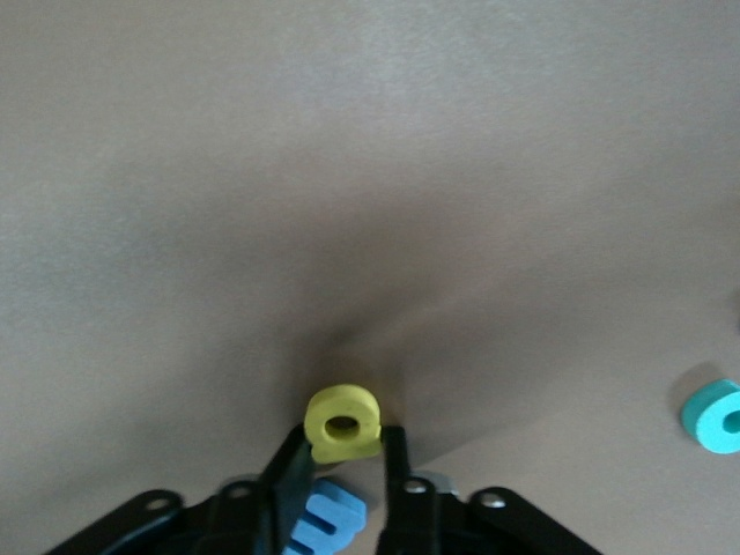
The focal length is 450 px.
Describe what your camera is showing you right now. A black two-fingered gripper is around a small yellow piece with a hole in it, above a plain greyish surface with a blue slotted piece below and a teal ringed piece off to the right.
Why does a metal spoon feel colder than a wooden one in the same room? Metal conducts heat away from your hand faster than wood does.
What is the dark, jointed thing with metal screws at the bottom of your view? It is my own gripper, with its two black fingers.
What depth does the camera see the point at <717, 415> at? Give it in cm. approximately 15.0 cm
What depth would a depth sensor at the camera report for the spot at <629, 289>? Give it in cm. approximately 14.1 cm
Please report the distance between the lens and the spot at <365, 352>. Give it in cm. approximately 14.5 cm
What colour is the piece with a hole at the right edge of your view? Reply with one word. Teal
